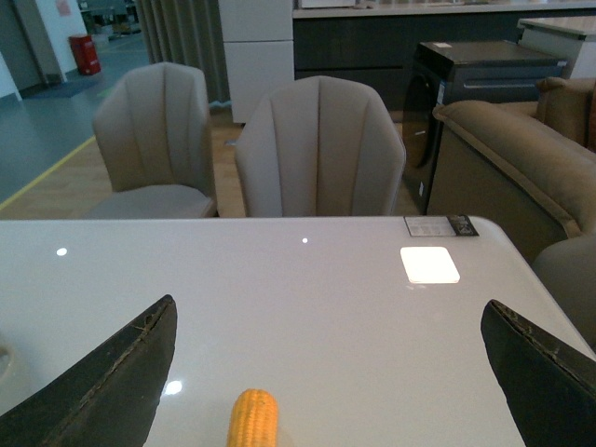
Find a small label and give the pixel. x=440, y=225
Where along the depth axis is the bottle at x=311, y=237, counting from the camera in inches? I don't see a bottle.
